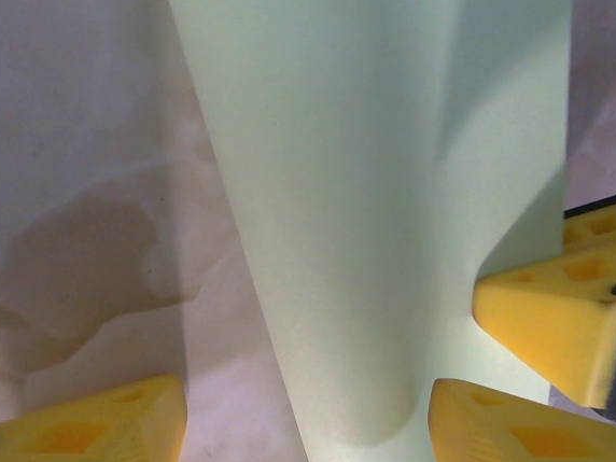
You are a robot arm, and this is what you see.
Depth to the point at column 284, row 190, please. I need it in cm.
10 centimeters.
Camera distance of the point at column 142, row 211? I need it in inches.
3 inches.
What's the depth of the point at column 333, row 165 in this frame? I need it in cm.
10 centimeters.
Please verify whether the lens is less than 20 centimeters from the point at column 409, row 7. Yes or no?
Yes.
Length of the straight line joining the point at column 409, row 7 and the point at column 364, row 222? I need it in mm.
51 millimeters.
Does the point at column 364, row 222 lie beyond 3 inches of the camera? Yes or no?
Yes.
